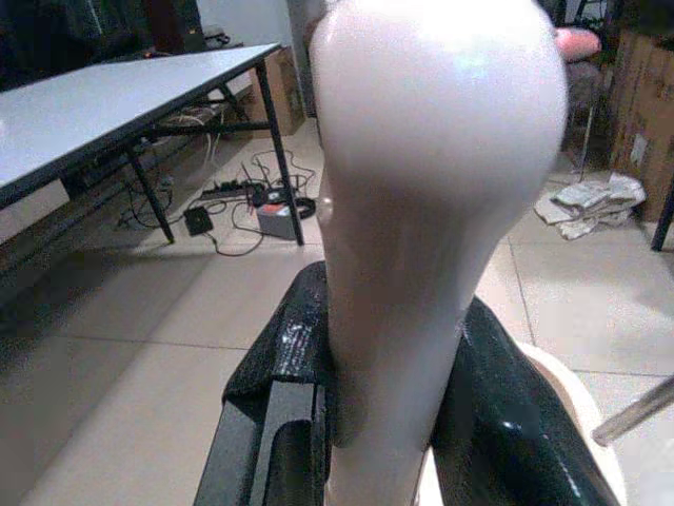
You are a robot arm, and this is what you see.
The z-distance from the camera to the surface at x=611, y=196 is 1296 millimetres.
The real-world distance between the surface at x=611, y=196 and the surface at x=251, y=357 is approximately 1499 millimetres.
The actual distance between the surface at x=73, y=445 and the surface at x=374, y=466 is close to 1096 millimetres.
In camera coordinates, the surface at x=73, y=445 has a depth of 923 millimetres.
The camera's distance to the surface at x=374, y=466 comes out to 77 millimetres.
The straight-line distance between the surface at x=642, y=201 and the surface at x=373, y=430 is 1579 millimetres.
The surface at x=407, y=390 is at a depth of 64 millimetres.
